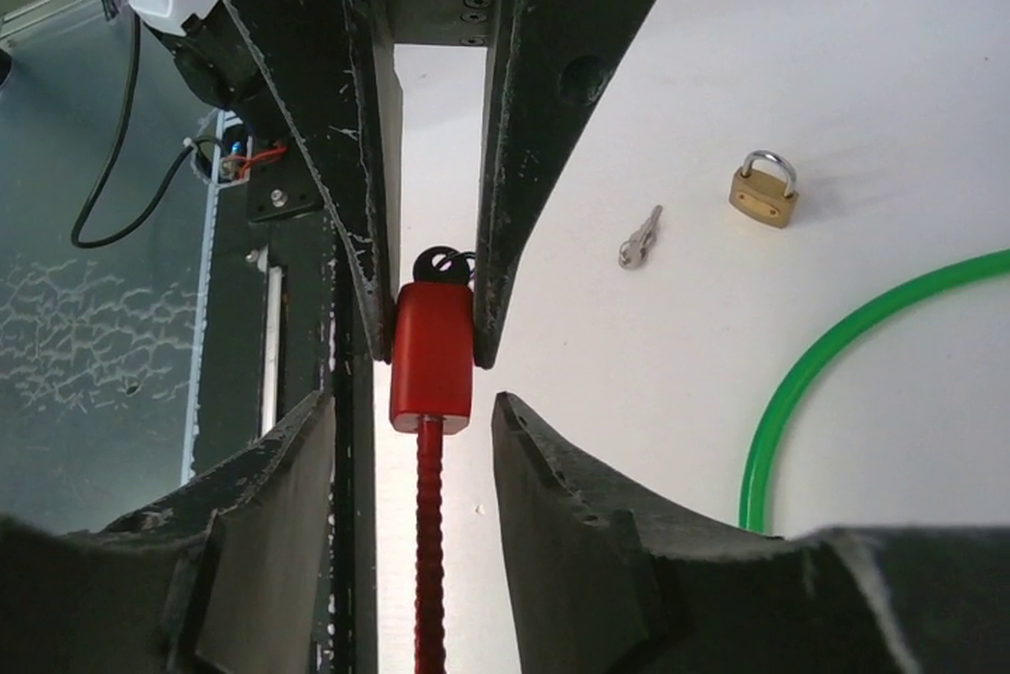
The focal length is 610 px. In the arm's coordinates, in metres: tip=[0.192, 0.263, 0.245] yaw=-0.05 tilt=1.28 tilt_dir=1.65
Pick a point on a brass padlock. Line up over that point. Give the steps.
Brass padlock: at (763, 195)
Where the gripper would land: (413, 405)
Gap right in the picture ≈ 0.130 m
Gap up in the picture ≈ 0.164 m
Picture right, in the arm's axes = (cos(yaw), sin(yaw)) = (cos(-0.05), sin(-0.05)) = (0.999, -0.050)
Picture up, in the arm's axes = (-sin(yaw), cos(yaw)) = (0.050, 0.999)
Move = gap right * picture right + gap up * picture up = 0.130 * (0.999, -0.050) + 0.164 * (0.050, 0.999) = (0.138, 0.157) m
Target = tip + move = (0.192, 0.263) + (0.138, 0.157) = (0.330, 0.420) m
Distance to move = sqrt(0.138^2 + 0.157^2) = 0.209 m
Lined up before the move (within 0.02 m)? 0.209 >= 0.02, so no
